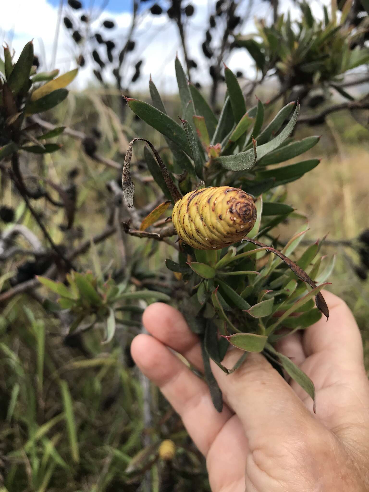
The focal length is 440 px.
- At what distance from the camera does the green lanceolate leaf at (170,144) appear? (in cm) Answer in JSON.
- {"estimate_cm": 19.6}
